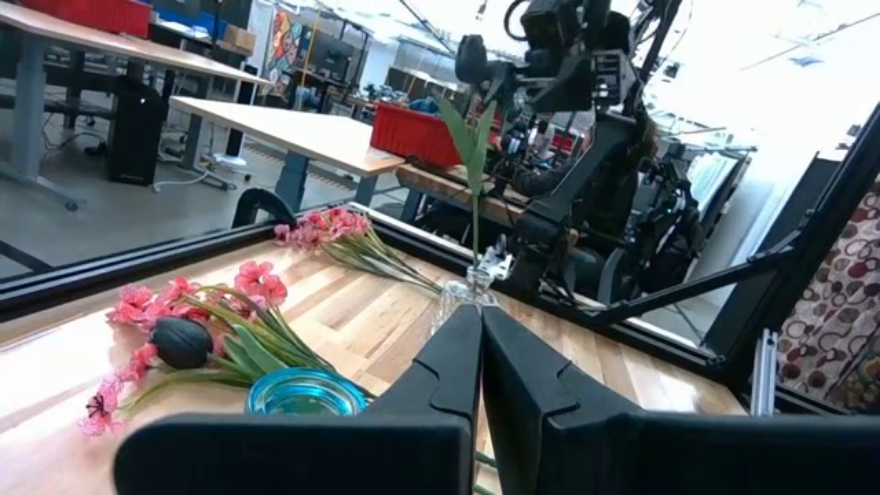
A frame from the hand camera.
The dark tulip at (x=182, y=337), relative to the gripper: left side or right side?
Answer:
Left
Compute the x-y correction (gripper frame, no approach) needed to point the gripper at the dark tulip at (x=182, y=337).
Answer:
21.2cm left, 12.3cm down
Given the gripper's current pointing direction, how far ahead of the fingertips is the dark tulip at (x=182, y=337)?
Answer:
20.0cm
